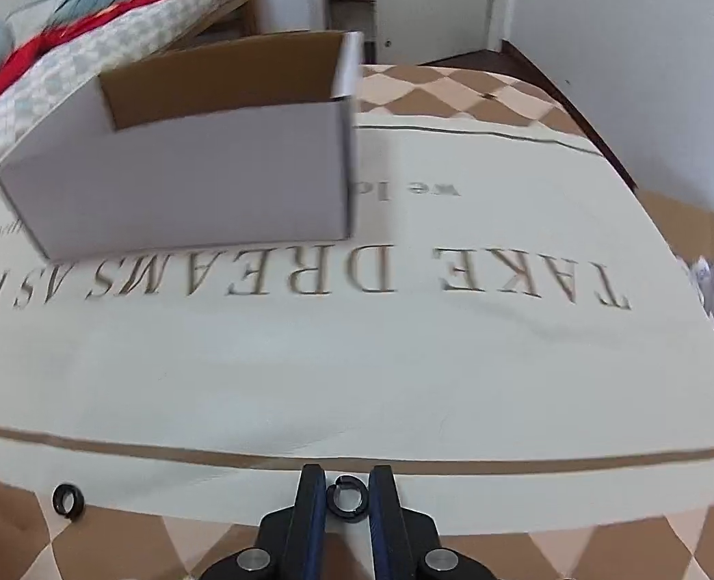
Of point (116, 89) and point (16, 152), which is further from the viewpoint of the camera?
point (116, 89)

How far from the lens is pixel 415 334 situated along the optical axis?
0.16 m

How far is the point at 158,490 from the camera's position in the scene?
0.392 ft

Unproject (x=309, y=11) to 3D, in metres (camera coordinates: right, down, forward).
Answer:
(-0.217, -1.410, 1.769)

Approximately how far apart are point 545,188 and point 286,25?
2.10 metres

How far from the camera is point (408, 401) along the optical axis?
14.2cm

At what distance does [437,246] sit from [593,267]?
3.19 inches

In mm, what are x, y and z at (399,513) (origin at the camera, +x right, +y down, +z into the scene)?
(10, 50, 86)

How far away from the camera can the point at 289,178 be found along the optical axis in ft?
0.56

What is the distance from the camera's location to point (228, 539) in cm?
11.0

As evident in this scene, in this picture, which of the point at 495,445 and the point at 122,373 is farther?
the point at 122,373

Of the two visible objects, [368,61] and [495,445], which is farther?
[368,61]

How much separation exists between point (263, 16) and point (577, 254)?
2162mm

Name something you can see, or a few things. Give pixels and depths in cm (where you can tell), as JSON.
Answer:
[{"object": "cream lettered panel", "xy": [349, 371], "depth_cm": 15.0}, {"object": "small black ring", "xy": [347, 497]}]

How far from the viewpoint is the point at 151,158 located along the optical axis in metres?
0.16

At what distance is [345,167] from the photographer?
16.7 centimetres

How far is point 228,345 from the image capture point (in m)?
0.16

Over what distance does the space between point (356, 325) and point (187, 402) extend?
2.80 inches
